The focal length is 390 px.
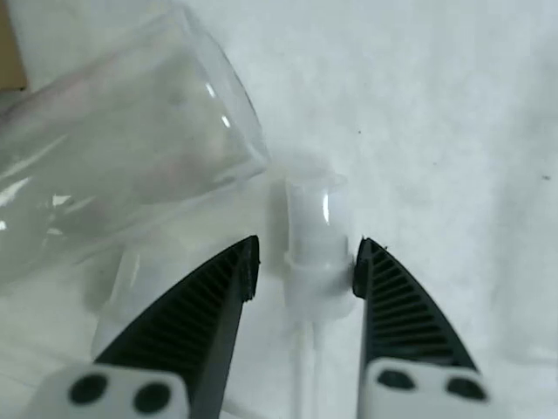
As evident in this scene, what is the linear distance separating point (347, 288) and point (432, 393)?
0.060 meters

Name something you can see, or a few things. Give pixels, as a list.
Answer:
- clear bottle (113, 166)

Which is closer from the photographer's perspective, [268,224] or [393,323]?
[393,323]

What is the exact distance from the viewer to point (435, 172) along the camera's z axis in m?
0.128

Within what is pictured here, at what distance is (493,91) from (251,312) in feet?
0.356

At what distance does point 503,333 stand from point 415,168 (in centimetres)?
7.0

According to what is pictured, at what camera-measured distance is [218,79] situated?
0.119 m

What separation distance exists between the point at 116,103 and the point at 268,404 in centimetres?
12.3

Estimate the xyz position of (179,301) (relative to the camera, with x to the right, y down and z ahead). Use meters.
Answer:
(-0.028, 0.024, 0.103)

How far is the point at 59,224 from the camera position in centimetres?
13.3

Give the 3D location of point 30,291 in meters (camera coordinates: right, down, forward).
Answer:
(-0.092, 0.029, 0.141)

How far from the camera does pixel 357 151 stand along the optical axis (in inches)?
4.97

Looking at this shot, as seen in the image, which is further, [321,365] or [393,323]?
[321,365]

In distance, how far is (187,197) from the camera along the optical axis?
0.130 meters

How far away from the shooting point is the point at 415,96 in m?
0.121

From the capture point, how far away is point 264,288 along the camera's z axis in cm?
14.1

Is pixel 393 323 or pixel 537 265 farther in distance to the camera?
pixel 537 265

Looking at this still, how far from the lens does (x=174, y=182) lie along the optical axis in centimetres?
12.8
